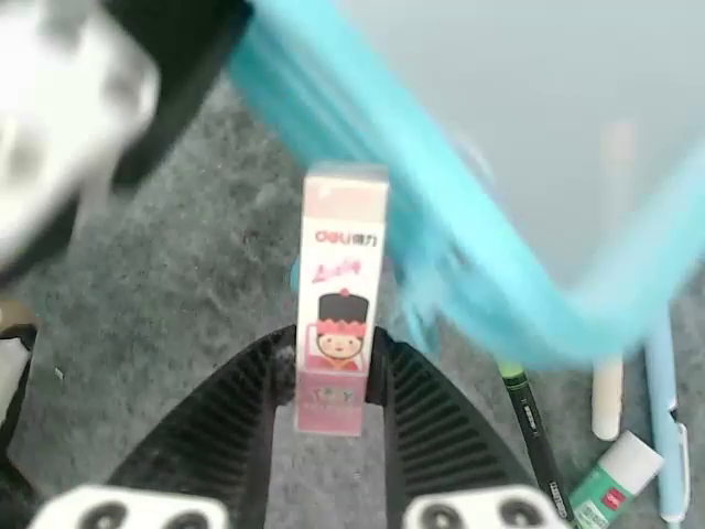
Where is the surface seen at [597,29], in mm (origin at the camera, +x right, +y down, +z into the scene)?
(96, -96, 204)

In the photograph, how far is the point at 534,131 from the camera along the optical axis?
0.21 metres

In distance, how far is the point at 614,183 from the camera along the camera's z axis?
0.711ft

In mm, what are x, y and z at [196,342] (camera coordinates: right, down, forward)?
(-73, 34, 219)

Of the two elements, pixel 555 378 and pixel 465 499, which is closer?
pixel 465 499

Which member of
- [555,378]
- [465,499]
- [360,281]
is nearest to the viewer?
[465,499]

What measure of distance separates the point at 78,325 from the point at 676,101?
0.897 feet

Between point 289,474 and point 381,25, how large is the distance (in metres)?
0.20

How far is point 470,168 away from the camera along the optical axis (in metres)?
0.21

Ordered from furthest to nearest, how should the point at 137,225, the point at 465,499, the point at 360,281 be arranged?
the point at 137,225 → the point at 360,281 → the point at 465,499

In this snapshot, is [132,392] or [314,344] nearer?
[314,344]

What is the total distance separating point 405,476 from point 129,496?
1.70 inches

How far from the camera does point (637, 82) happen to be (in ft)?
0.69

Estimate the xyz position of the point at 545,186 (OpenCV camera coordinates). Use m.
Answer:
(0.079, -0.034, 0.215)

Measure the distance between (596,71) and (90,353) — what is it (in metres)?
0.25

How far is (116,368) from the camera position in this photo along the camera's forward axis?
0.22 m

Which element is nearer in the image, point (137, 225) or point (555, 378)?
point (137, 225)

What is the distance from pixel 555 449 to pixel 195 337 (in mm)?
176

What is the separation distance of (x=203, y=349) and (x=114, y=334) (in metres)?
0.04

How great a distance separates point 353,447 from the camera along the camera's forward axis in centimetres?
23.3

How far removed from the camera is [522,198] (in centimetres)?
21.5

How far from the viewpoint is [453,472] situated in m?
0.09

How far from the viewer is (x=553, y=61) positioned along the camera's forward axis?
0.673ft
